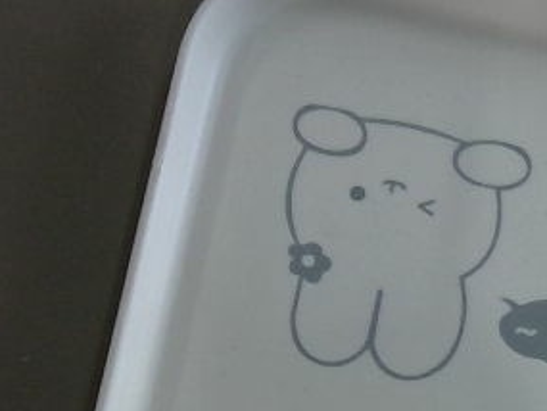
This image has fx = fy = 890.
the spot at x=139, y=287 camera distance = 21 centimetres.
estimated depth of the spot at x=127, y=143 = 23 centimetres.
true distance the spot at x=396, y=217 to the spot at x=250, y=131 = 4 centimetres.
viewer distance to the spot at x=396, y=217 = 22 centimetres.
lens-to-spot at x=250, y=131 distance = 23 centimetres.
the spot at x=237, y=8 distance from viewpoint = 22 centimetres.
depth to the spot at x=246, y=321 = 22 centimetres.
